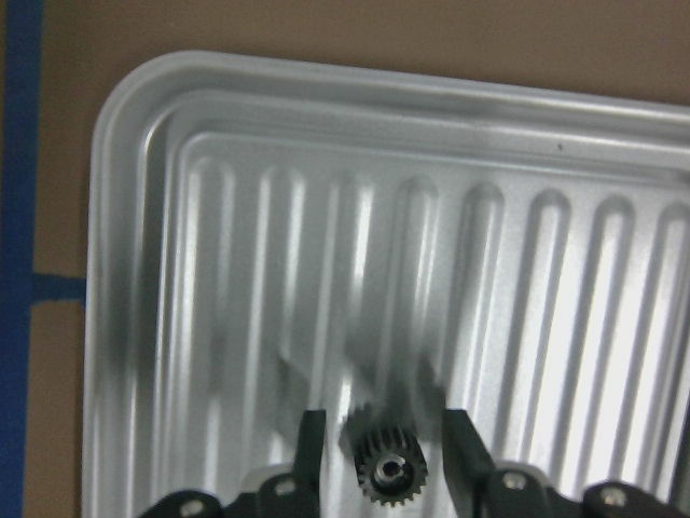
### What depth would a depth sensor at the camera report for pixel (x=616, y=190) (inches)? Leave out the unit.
6.0

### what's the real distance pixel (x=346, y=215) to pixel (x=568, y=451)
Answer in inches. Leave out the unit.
4.2

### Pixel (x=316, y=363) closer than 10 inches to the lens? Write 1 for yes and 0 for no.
1

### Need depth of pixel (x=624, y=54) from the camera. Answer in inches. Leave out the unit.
5.8

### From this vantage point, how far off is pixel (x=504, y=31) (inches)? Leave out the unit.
5.7

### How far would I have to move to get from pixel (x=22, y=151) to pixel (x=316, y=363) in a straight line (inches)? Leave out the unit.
4.2

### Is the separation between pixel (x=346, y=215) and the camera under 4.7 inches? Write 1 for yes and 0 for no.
0

